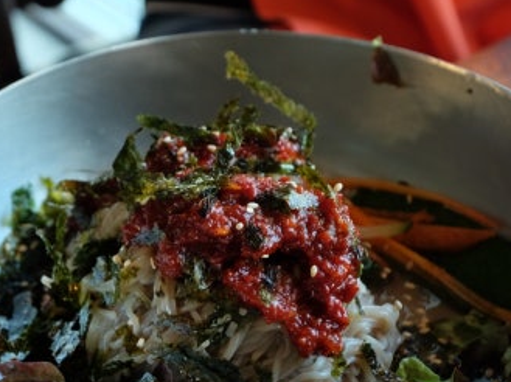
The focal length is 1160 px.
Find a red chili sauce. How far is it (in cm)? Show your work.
Location: (257, 238)
Opposite edges: (148, 157), (347, 303)
Size in the image = sqrt((347 - 148)**2 + (303 - 157)**2) = 247 px
Actual size ~ 7.5 cm
Depth = focal length * actual size / size in the image = 1160 * 7.5 / 247 = 35.2 cm
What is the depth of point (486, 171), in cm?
41.1
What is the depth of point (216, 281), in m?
0.35
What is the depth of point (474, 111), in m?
0.41
